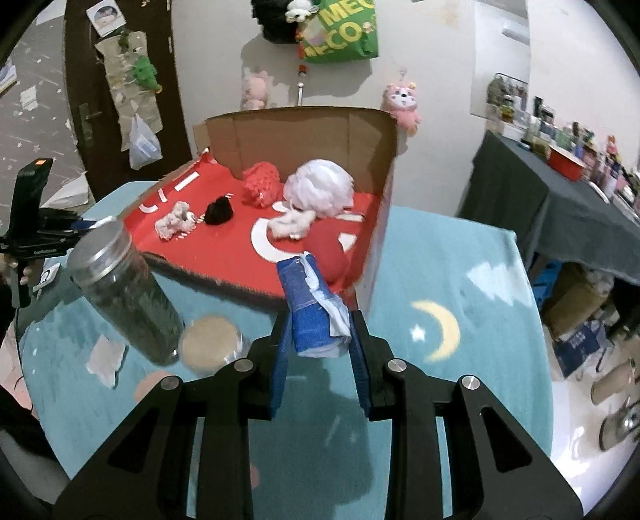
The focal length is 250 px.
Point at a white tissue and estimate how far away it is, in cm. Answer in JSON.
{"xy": [321, 187], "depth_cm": 31.0}
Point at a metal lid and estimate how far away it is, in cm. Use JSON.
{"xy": [105, 250], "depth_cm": 10.9}
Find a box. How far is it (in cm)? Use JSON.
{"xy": [234, 257], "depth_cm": 28.2}
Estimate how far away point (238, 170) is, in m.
0.443
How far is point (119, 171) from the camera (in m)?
1.006
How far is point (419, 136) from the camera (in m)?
1.016
